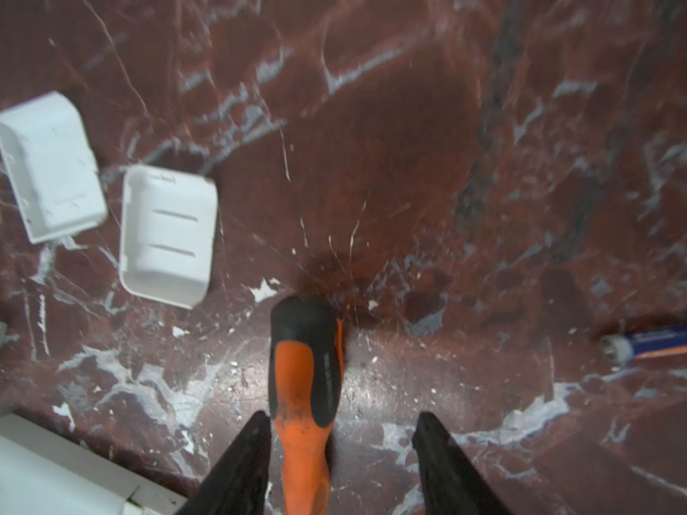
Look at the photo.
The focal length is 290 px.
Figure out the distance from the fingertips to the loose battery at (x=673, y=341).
~13.1 cm
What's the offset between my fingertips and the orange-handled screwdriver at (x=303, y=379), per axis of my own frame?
left 1.2 cm, up 0.2 cm and forward 1.6 cm
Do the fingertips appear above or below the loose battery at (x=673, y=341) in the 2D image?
below
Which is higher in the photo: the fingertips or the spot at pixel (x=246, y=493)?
the fingertips
